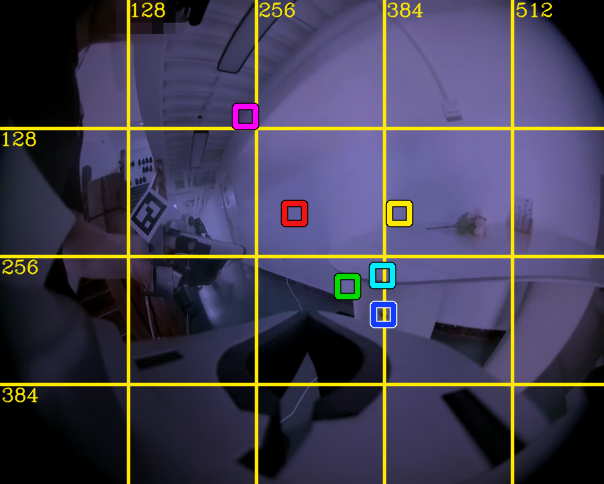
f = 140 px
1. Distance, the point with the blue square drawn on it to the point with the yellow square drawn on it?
23.7 inches.
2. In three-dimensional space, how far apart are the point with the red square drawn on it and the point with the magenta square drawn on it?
64.5 inches.
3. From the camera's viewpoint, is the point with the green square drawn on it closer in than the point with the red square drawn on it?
Yes.
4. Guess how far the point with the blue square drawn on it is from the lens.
15.5 inches.
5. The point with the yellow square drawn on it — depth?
29.1 inches.
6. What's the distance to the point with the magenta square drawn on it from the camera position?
60.2 inches.
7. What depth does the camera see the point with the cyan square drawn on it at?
13.2 inches.
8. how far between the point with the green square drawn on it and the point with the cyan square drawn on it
36.1 inches.
